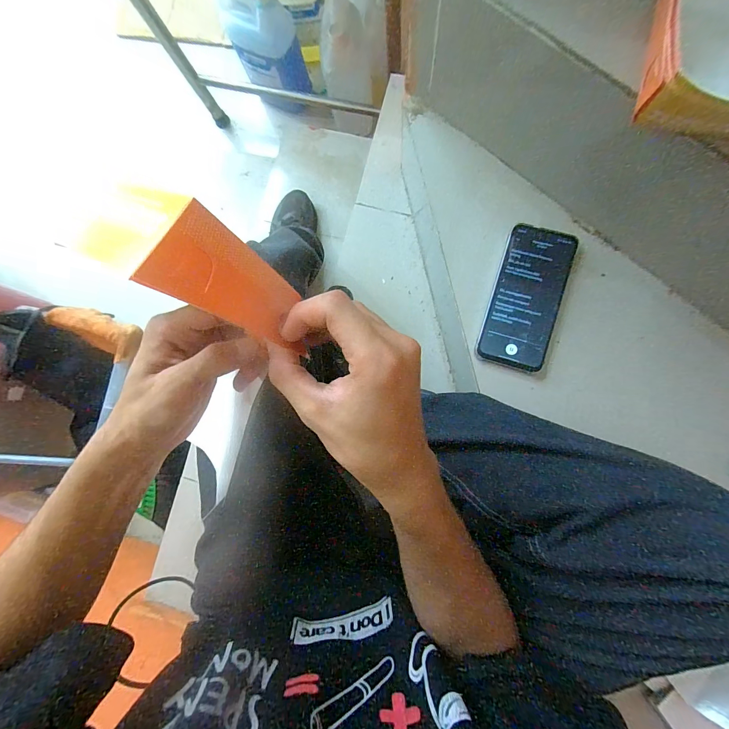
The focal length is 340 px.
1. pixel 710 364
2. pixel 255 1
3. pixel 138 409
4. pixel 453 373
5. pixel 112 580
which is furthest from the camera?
pixel 255 1

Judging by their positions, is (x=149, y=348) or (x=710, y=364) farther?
(x=710, y=364)

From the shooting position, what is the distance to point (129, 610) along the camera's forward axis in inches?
26.76

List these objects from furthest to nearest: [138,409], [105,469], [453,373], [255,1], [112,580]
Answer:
[255,1]
[112,580]
[453,373]
[105,469]
[138,409]

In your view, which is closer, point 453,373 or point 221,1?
point 453,373

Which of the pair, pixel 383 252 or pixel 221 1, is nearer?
pixel 383 252

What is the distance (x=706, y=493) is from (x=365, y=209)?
0.552 metres

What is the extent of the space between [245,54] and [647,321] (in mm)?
1280

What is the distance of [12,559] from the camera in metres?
0.225

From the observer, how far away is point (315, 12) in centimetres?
102.6

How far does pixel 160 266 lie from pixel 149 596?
85.6 cm

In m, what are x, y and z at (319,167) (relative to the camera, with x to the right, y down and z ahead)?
(-0.103, -0.455, 0.791)

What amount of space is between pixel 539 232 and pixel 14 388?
1288 millimetres

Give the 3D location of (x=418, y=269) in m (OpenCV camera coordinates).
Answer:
(0.090, -0.158, 0.569)

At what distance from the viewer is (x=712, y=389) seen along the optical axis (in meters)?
0.384

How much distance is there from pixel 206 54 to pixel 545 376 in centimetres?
149.0

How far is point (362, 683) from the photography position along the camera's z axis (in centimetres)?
25.8

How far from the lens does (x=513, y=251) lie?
0.400 m

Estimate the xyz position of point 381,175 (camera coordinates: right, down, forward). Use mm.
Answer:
(29, -327, 590)

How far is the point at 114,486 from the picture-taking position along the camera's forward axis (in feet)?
0.743

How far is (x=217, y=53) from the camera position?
3.843 ft

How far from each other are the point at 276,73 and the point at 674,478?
1.303m

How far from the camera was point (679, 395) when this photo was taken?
396 millimetres
